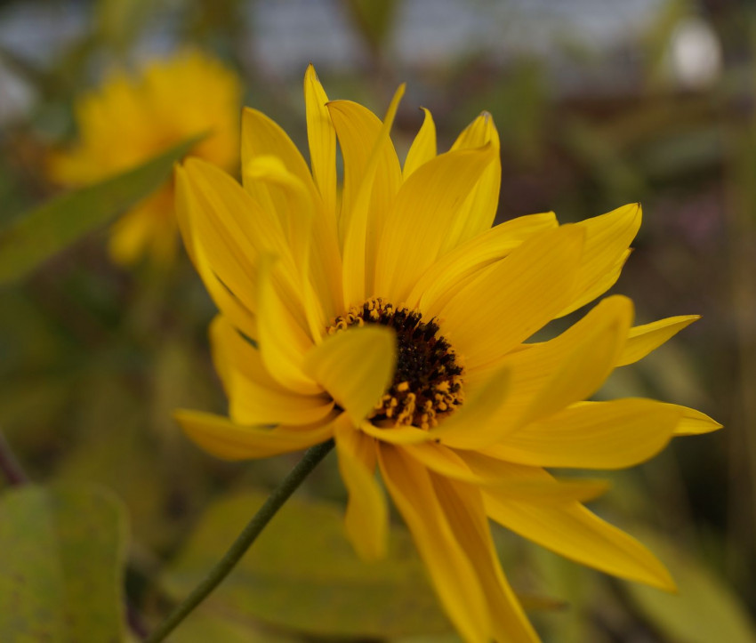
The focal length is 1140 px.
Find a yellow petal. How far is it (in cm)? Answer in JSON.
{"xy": [364, 188], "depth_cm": 13.8}
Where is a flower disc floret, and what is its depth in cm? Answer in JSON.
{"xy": [414, 366], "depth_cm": 15.7}
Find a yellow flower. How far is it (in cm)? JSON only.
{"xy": [149, 133], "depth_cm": 27.6}
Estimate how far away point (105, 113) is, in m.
0.27
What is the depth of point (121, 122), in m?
0.27
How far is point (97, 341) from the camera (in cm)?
30.4
